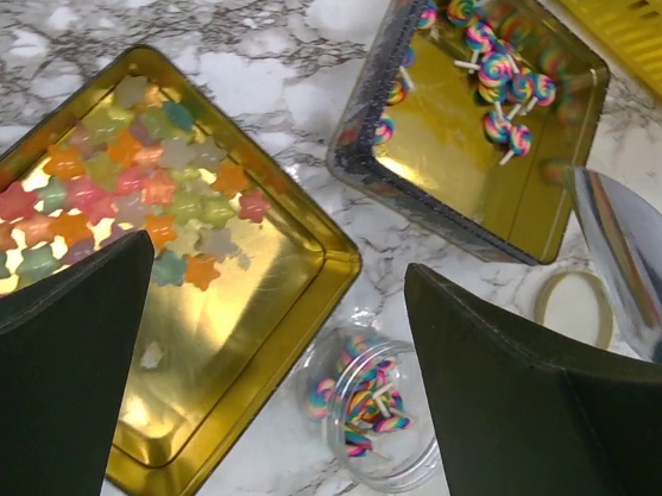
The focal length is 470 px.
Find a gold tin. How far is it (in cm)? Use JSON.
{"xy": [436, 174], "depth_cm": 35.0}
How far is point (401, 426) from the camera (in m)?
0.297
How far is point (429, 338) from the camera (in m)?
0.123
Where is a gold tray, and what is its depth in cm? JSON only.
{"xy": [214, 350], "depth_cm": 28.4}
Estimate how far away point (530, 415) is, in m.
0.070
